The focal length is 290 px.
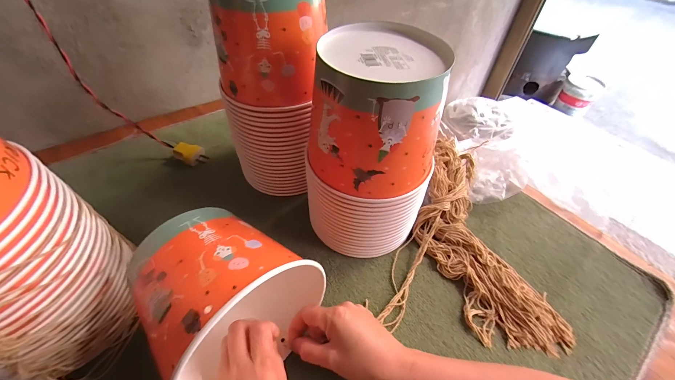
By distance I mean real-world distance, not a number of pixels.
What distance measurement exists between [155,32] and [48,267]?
1.626 ft

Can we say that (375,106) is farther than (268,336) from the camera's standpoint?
No

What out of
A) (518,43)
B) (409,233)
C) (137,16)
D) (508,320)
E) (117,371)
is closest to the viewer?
(117,371)

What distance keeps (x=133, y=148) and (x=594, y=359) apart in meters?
0.772

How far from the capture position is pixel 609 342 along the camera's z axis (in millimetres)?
351

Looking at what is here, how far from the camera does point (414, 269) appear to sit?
0.399 metres

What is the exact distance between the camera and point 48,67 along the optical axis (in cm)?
49.2

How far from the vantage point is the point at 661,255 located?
4.089 feet

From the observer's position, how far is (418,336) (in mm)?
349

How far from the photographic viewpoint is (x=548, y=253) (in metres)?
0.429

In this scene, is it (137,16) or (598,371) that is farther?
(137,16)

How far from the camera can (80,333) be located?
29.4cm

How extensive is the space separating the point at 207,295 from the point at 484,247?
1.199ft

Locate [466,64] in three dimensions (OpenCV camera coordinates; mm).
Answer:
(560, -544, 1253)

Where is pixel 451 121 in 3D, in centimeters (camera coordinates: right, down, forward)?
(45.4, -27.4, 115.2)

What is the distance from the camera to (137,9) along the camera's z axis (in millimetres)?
517

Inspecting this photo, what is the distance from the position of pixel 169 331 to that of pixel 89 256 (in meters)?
0.140

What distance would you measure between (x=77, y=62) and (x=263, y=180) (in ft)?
1.292

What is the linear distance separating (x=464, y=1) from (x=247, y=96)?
102.6 cm

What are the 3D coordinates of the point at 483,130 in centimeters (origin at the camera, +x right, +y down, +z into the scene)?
(57.2, -23.4, 113.4)

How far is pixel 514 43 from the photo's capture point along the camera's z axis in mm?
1312

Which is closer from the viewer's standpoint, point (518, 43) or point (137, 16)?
point (137, 16)

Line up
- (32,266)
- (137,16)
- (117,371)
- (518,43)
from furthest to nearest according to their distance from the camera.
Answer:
1. (518,43)
2. (137,16)
3. (117,371)
4. (32,266)
